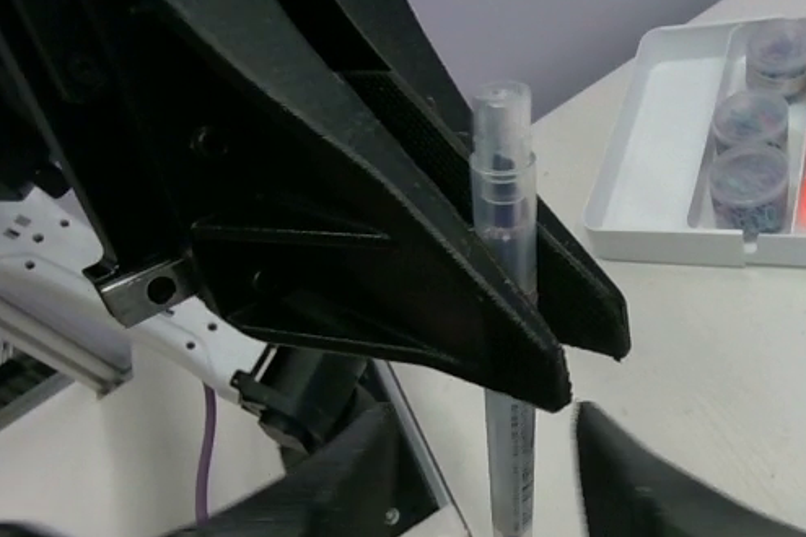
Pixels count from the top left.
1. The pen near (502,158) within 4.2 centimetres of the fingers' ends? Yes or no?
no
